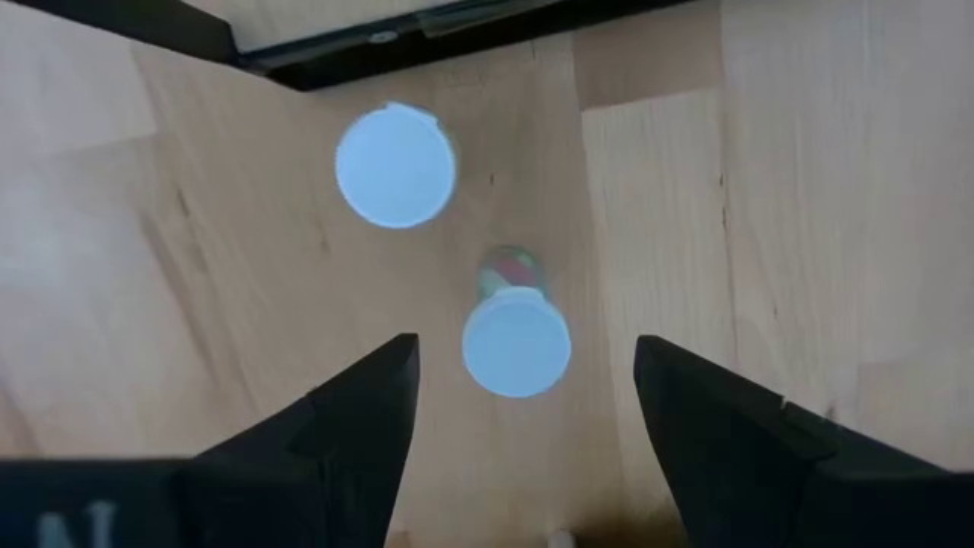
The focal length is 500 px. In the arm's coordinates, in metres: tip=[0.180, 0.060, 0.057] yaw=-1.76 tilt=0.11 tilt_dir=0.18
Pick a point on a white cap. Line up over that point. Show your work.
White cap: pixel (393, 154)
Where the gripper would land: (532, 343)
Offset right in the image ≈ -0.030 m
Offset up in the image ≈ 0.042 m
Image right, in the arm's axes = (cos(yaw), sin(yaw)) = (cos(-1.76), sin(-1.76)) = (-0.188, -0.982)
Image up, in the arm's axes = (-sin(yaw), cos(yaw)) = (0.982, -0.188)
Move = offset right × image right + offset up × image up = -0.030 × (-0.188, -0.982) + 0.042 × (0.982, -0.188) = (0.047, 0.022) m
New position = tip + move = (0.180, 0.060) + (0.047, 0.022) = (0.227, 0.082) m
Length of the move = √(0.047² + 0.022²) = 0.052 m
Lined up before the move (within 0.02 m)? 0.052 ≥ 0.02, so no
